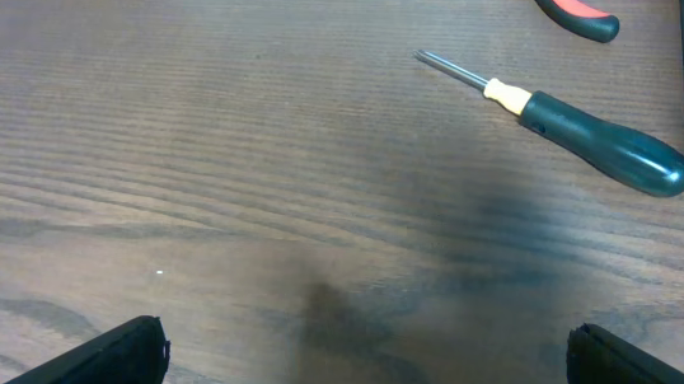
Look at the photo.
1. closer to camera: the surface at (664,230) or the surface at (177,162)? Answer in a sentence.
Between the surface at (177,162) and the surface at (664,230), the nearer to the camera turns out to be the surface at (664,230).
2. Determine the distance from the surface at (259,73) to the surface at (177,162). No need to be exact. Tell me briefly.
The surface at (259,73) and the surface at (177,162) are 74mm apart.
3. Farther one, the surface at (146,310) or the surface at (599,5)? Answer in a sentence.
Of the surface at (146,310) and the surface at (599,5), the one with the larger depth is the surface at (599,5).
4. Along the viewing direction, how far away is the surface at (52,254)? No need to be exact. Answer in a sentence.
The distance between the lens and the surface at (52,254) is 224mm.
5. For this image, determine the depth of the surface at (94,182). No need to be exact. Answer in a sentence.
From the look of it, the surface at (94,182) is 242mm from the camera.
